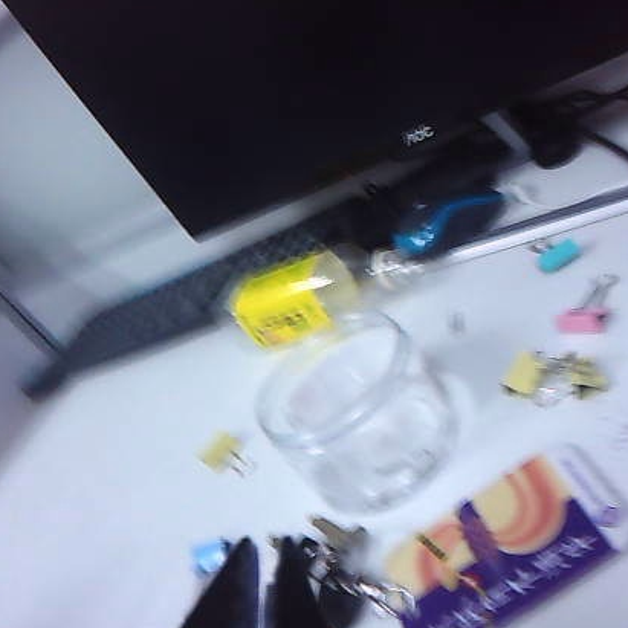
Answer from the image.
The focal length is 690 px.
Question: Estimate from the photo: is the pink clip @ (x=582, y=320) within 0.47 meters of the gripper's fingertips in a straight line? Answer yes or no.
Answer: Yes

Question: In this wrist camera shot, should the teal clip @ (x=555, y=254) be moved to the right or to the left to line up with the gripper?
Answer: Left

